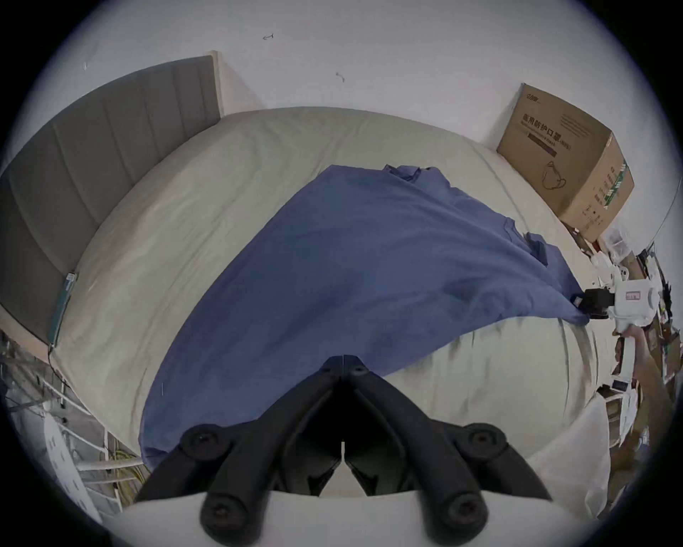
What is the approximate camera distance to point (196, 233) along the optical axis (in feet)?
0.770

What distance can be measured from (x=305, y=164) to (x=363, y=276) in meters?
0.270

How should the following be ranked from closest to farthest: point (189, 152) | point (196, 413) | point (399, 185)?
point (196, 413)
point (399, 185)
point (189, 152)

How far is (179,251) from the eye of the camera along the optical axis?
0.215 meters

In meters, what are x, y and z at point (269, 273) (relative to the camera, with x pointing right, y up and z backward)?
(-0.078, 0.001, -0.210)

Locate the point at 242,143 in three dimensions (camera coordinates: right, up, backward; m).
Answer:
(-0.264, 0.347, -0.424)

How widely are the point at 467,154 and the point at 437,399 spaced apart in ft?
2.572

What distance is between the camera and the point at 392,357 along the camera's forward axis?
17.1 cm

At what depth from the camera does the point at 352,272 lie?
0.726 feet

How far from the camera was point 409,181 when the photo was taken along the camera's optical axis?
342mm

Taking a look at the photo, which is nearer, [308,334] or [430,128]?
[308,334]

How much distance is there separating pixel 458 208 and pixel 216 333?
16.06 inches

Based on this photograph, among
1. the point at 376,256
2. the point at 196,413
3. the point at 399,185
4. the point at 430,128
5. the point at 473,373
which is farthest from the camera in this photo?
the point at 430,128

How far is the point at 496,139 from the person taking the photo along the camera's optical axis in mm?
754

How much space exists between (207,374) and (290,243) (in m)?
0.170

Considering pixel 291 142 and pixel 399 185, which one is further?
pixel 291 142

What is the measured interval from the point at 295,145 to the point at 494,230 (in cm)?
46.7

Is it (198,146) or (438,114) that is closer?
(198,146)

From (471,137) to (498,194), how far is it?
712 mm

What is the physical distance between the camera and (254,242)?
0.762 feet

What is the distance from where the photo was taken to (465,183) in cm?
39.7

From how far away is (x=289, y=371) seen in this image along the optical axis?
0.157 meters

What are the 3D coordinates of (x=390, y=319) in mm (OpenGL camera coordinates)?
(48, -45, -193)
